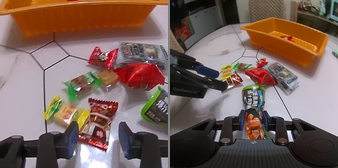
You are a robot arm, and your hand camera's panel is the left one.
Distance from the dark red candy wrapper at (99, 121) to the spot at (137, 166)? The estimated distance from the dark red candy wrapper at (99, 121) to the spot at (137, 166) is 6.4 centimeters.
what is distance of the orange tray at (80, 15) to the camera The estimated depth of the orange tray at (80, 15) from the camera is 26.4 centimeters.
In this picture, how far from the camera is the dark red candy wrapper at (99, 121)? Relative to the camera, the dark red candy wrapper at (99, 121) sits at a depth of 18.3 centimeters.
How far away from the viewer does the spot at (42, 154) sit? In camera coordinates, the spot at (42, 154) has a depth of 7.8 centimeters.
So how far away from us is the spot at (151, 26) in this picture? The spot at (151, 26) appears at a camera distance of 30.7 centimeters.
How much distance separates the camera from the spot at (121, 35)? From the viewpoint of this photo, the spot at (121, 35) is 28.9 centimeters away.
